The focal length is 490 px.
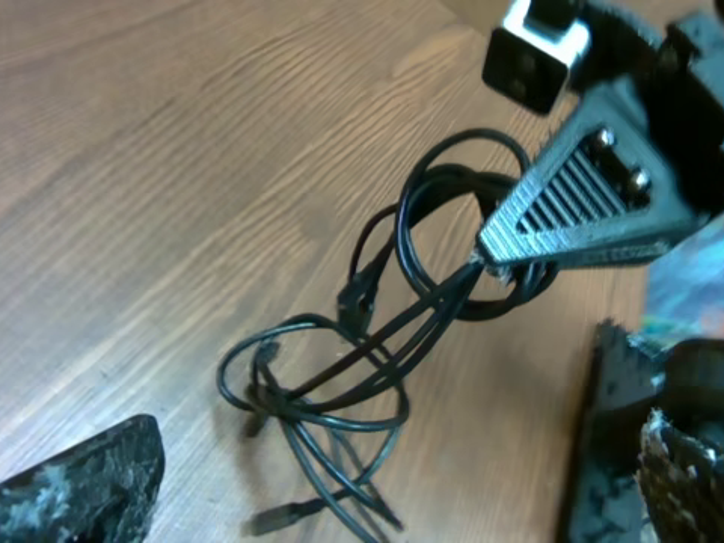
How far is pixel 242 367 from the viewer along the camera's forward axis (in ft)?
1.207

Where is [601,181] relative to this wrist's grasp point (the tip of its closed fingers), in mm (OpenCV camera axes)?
(83, -68, 85)

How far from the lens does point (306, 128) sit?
1.694 feet

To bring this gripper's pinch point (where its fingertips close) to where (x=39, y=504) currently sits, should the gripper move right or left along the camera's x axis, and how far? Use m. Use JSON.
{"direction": "left", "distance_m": 0.051}

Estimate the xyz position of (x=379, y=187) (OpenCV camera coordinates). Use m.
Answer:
(0.019, -0.087, 0.514)

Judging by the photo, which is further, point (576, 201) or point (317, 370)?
point (317, 370)

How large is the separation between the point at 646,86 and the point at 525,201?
66 millimetres

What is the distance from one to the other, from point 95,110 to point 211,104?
0.099 m

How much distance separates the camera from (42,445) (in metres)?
0.303

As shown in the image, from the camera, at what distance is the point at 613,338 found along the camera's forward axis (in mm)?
500

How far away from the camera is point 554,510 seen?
0.399 m

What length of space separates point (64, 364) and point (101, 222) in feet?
0.366

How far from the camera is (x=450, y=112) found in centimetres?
63.2

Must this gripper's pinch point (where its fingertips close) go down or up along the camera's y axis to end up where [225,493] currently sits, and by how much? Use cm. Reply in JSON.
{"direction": "down", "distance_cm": 10.9}

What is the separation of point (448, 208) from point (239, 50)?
283 mm

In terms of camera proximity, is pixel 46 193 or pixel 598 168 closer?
pixel 598 168

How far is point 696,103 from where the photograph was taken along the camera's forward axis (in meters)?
0.163

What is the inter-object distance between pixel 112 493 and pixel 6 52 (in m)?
0.482

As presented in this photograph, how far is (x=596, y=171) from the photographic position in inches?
7.14

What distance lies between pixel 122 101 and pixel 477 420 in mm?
416

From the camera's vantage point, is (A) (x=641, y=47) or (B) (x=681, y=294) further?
(B) (x=681, y=294)

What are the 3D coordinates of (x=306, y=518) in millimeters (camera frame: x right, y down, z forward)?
(-36, 165, 331)

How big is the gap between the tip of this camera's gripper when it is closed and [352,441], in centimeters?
28.9

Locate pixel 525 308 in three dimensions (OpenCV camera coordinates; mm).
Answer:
(173, 39, 504)

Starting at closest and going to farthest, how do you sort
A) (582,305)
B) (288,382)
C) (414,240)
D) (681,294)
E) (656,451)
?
(656,451), (288,382), (414,240), (582,305), (681,294)

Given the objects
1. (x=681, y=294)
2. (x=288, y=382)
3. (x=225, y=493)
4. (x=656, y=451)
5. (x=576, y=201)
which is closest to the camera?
(x=656, y=451)

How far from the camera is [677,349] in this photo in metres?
0.353
